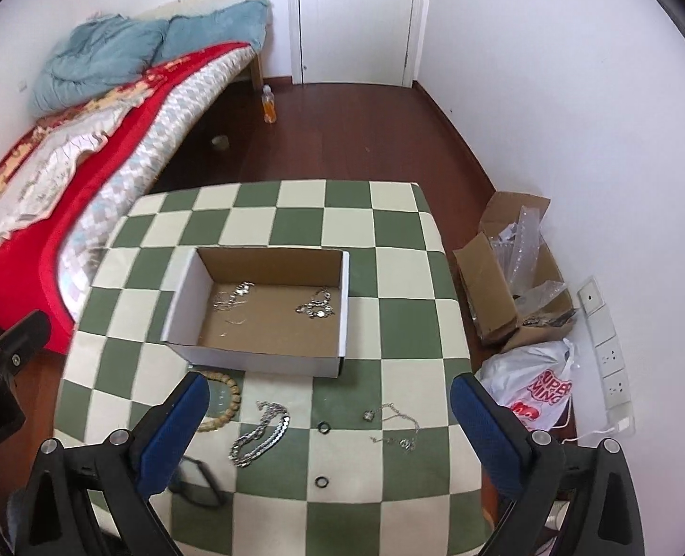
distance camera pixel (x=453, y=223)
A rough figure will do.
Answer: 109 cm.
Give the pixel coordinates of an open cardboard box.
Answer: (x=256, y=360)
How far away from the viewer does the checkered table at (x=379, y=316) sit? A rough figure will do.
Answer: 35 cm.
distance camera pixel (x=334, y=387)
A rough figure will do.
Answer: 30 cm.
